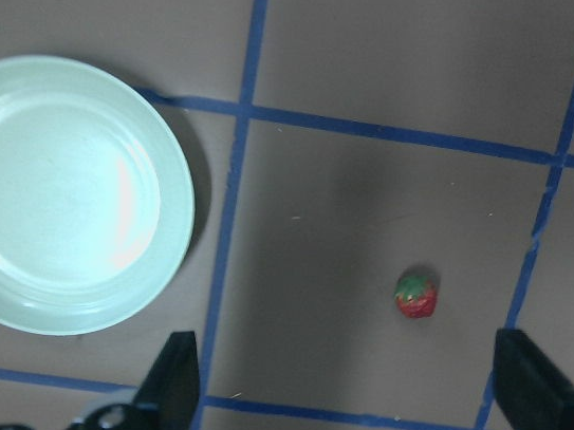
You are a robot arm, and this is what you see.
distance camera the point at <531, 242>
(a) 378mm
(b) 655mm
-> a
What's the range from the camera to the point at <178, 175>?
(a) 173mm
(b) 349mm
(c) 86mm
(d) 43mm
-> b
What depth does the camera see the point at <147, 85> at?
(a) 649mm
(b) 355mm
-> b
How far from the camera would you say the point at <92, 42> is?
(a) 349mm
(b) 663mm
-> a
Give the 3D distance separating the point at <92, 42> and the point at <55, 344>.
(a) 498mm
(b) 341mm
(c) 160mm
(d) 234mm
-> d
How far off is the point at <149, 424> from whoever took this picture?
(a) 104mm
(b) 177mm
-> a
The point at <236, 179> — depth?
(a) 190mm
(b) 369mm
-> b
